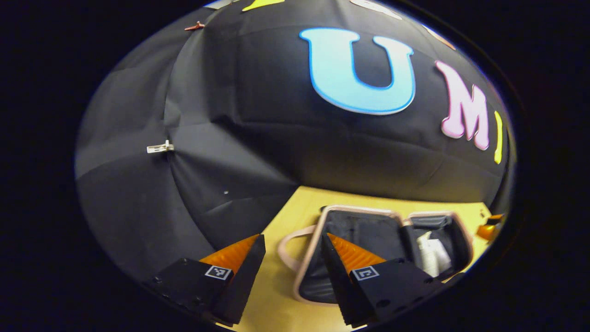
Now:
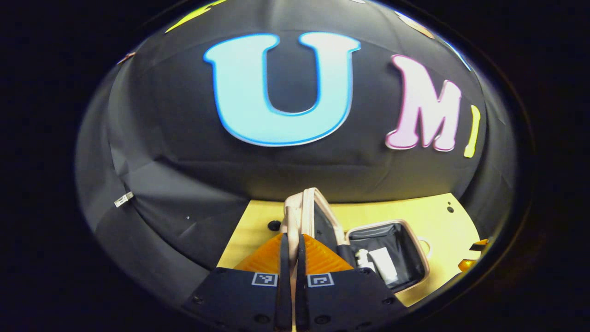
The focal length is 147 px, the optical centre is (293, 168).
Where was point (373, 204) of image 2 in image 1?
[417, 201]
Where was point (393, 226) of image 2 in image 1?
[445, 218]
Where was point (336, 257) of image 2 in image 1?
on the gripper
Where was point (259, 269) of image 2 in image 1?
on the gripper
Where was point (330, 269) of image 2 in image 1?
on the gripper
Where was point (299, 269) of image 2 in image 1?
on the gripper
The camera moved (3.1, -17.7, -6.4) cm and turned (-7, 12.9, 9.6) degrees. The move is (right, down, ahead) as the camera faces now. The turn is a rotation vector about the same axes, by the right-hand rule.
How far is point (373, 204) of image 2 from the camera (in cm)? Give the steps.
Same point in image 1: (417, 201)
Lens distortion: too large to triangulate
Depth: about 61.1 cm
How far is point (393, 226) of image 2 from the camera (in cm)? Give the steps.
Same point in image 1: (445, 218)
Lens distortion: too large to triangulate
Depth: about 41.8 cm
